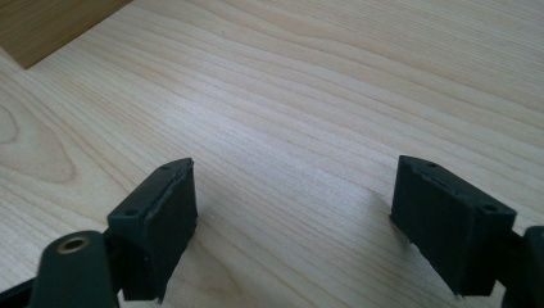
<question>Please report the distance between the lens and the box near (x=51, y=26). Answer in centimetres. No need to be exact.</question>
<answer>Maybe 14 cm.</answer>
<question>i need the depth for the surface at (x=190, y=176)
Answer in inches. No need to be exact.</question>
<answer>Around 3 in.</answer>
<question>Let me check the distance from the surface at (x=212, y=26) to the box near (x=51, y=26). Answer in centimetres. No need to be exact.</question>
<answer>They're about 8 cm apart.</answer>
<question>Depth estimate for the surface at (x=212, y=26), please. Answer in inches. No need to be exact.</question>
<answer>Its depth is about 6 in.</answer>
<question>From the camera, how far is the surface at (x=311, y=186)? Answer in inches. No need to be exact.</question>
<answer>Estimated at 4 in.</answer>
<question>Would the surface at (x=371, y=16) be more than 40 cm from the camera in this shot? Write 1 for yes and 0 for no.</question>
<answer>0</answer>
